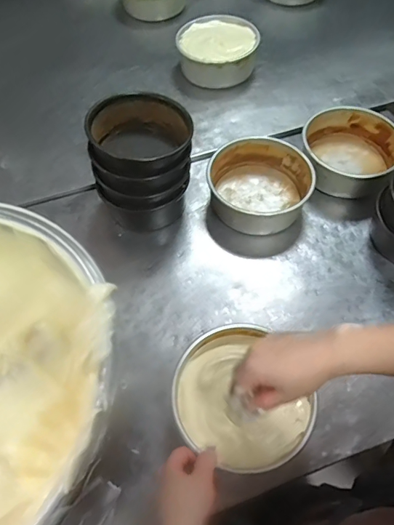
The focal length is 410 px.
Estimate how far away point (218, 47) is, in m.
0.923
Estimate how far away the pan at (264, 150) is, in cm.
76.4
